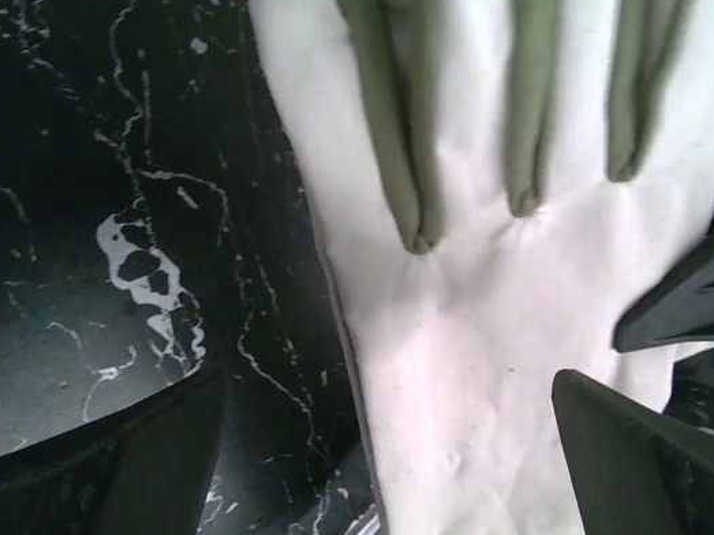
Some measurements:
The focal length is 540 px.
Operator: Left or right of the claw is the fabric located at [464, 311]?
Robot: right
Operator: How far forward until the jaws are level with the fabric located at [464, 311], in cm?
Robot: 4
